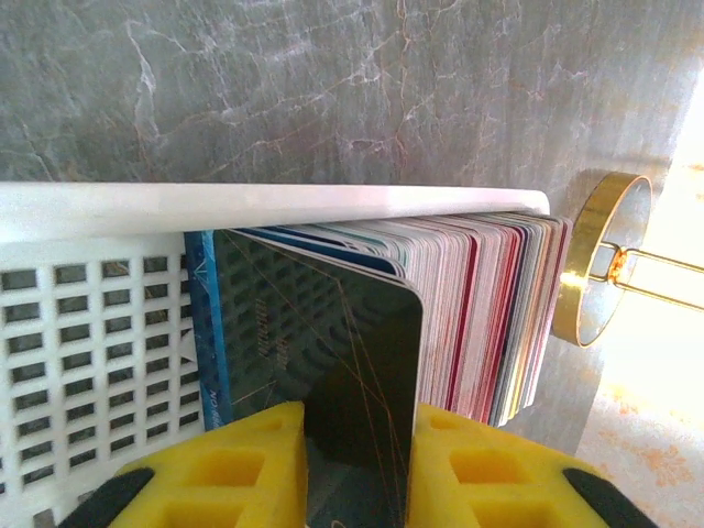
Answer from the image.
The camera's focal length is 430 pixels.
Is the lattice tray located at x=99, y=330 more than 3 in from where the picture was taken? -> Yep
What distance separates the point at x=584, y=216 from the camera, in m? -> 0.326 m
